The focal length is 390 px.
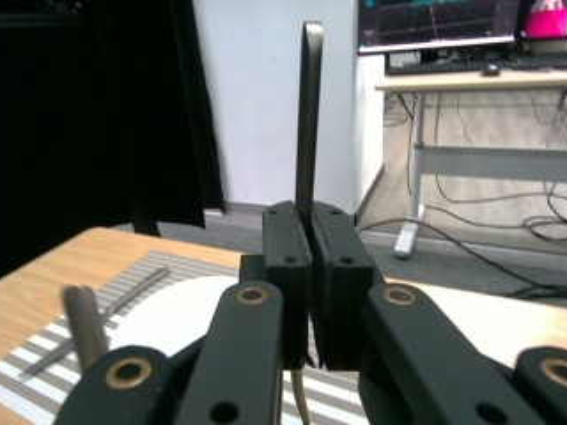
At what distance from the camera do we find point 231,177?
2.163m

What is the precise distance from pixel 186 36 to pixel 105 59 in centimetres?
53.3

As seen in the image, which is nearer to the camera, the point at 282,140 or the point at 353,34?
the point at 353,34

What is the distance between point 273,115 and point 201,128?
1.305 feet

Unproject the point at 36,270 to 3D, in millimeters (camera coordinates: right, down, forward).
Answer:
(-413, 96, 621)

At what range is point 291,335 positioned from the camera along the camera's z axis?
82 mm

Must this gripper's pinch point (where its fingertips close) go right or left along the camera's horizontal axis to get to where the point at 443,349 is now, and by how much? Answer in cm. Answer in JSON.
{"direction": "right", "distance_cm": 2.0}

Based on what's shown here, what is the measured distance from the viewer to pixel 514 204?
2098 millimetres

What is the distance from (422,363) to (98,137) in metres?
1.570

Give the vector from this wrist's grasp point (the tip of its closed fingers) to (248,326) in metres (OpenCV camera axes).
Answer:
(-0.010, 0.010, -0.049)

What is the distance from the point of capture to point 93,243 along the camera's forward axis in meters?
0.694

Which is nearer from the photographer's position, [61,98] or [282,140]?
[61,98]

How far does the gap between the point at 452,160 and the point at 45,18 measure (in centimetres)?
170.6

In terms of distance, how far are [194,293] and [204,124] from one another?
1.640m

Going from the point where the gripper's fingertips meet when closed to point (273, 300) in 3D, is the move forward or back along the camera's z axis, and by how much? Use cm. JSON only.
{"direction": "back", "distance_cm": 4.2}

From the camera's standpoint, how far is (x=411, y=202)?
6.450 feet

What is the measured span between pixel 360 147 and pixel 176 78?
3.203 feet

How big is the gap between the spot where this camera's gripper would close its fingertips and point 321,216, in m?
0.017

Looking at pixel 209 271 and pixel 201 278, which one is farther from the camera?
pixel 209 271

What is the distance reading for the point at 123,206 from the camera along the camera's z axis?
1.564 meters

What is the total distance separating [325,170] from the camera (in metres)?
1.940

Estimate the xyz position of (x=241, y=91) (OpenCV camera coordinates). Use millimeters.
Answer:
(-209, -605, 1912)

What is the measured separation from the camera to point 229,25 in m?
1.792

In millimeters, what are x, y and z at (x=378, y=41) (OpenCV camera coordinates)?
(377, -682, 1545)

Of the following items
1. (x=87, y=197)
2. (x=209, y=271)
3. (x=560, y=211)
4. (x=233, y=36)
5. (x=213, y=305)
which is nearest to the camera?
(x=213, y=305)

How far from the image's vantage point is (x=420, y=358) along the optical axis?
0.057m

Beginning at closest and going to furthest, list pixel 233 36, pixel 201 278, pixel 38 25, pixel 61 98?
1. pixel 201 278
2. pixel 38 25
3. pixel 61 98
4. pixel 233 36
